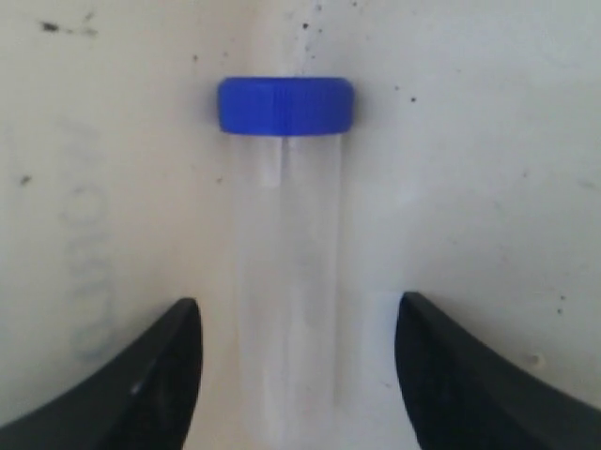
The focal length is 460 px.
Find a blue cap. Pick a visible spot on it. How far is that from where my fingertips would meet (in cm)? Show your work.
Where the fingertips would meet: at (297, 327), depth ≈ 12.0 cm
Blue cap: at (257, 107), depth ≈ 9.8 cm
Forward = object depth - fingertip depth = 9.8 - 12.0 = -2.2 cm
Right of the fingertips ≈ -0.8 cm
Down from the fingertips ≈ -5.3 cm
Distance = sqrt(forward^2 + right^2 + down^2) = sqrt((-2.2)^2 + (-0.8)^2 + (-5.3)^2) = 5.8 cm
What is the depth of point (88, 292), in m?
0.097
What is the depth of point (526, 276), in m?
0.100
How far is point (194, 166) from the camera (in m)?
0.114
